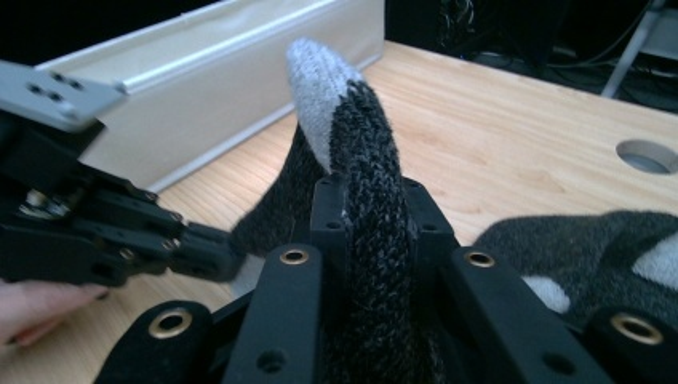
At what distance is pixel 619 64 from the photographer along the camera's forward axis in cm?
130.6

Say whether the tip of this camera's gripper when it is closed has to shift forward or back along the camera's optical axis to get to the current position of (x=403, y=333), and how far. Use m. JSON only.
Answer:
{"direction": "back", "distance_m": 0.031}

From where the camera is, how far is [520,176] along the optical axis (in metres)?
0.308

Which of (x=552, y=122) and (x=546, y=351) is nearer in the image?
(x=546, y=351)

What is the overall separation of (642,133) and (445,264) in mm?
383

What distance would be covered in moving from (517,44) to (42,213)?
182.4 cm

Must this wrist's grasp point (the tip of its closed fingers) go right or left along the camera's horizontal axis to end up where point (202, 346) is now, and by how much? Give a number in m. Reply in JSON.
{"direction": "left", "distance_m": 0.031}

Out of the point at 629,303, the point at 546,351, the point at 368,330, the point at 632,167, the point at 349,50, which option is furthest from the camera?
the point at 349,50

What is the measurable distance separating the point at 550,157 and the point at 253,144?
0.293m

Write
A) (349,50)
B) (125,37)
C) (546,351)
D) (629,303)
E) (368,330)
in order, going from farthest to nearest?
(349,50)
(125,37)
(629,303)
(368,330)
(546,351)

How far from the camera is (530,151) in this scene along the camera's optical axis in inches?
12.99

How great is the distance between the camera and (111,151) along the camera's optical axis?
28.1 cm

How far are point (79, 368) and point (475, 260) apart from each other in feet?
0.853

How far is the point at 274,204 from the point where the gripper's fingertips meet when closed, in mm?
70

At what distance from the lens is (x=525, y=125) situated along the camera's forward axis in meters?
0.358

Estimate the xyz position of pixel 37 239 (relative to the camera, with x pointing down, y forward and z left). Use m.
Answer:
(0.020, 0.145, 0.126)

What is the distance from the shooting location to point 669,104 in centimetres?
139.5

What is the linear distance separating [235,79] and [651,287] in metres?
0.351

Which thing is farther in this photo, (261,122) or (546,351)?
(261,122)

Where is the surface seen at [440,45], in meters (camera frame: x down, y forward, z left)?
(-0.681, 1.615, -0.476)

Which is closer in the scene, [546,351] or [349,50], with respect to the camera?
[546,351]

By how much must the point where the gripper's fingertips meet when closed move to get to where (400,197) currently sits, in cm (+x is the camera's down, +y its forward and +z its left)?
(-0.5, -2.6, -0.7)

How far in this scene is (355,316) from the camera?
81mm

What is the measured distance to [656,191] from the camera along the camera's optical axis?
0.932 feet

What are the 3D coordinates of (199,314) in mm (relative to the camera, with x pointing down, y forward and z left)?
(22, 63, 25)

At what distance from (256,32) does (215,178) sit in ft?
0.468

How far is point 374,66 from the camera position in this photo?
47.2 cm
